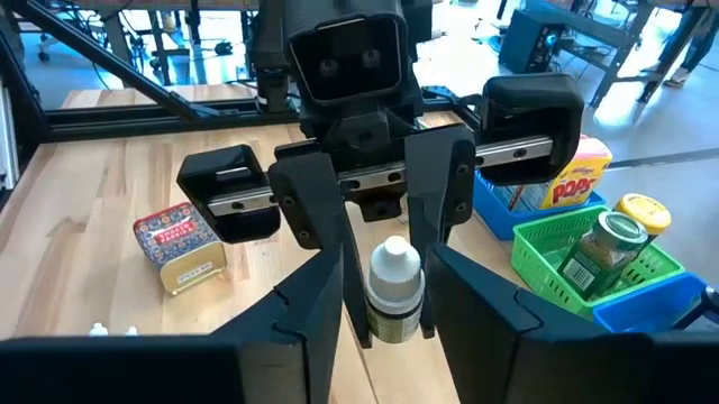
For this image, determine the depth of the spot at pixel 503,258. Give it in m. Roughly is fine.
0.46
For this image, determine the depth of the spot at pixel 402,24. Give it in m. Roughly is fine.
0.14
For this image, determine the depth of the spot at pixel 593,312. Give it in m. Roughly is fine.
0.34
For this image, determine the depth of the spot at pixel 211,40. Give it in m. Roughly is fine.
2.73
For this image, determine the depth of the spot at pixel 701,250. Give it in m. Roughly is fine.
1.76
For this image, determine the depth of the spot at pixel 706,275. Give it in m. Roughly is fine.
1.64
